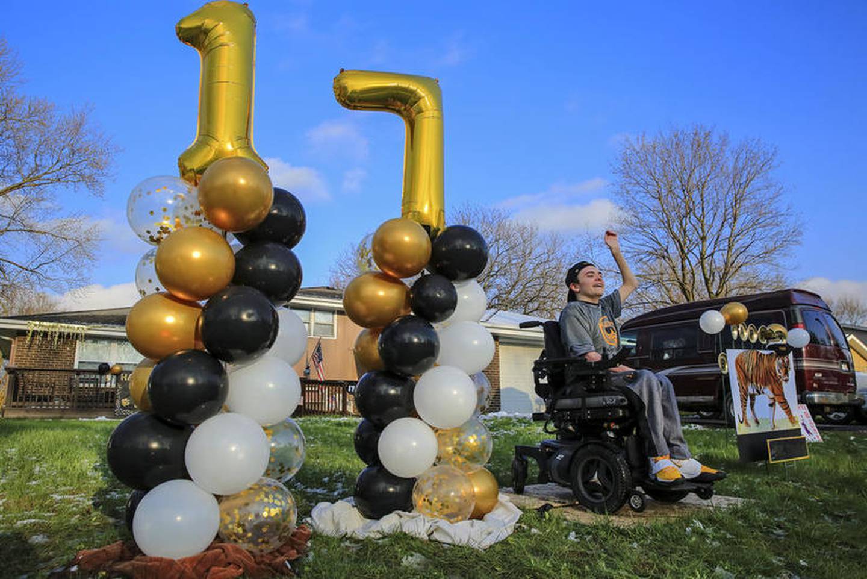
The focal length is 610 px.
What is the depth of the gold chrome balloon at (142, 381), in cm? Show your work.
Opposite edges: (146, 358), (139, 410)
True span ≈ 28.0 cm
Span in pixels = √((146 − 139)² + (410 − 358)²) = 52 px
Distance from the camera = focal length × true span / span in pixels = 610 × 28.0 / 52 = 328.5 cm
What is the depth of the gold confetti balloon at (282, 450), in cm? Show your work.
Opposite edges: (285, 420), (286, 482)
True span ≈ 35.3 cm
Span in pixels = √((286 − 285)² + (482 − 420)²) = 62 px
Distance from the camera = focal length × true span / span in pixels = 610 × 35.3 / 62 = 347.3 cm
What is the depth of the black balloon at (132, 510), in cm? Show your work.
Opposite edges: (146, 491), (129, 533)
True span ≈ 22.8 cm
Span in pixels = √((146 − 129)² + (533 − 491)²) = 45 px
Distance from the camera = focal length × true span / span in pixels = 610 × 22.8 / 45 = 309.1 cm
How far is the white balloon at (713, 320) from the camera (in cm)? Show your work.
Opposite edges: (698, 322), (725, 322)
True span ≈ 33.2 cm
Span in pixels = 725 − 698 = 27 px
Distance from the camera = focal length × true span / span in pixels = 610 × 33.2 / 27 = 750.1 cm
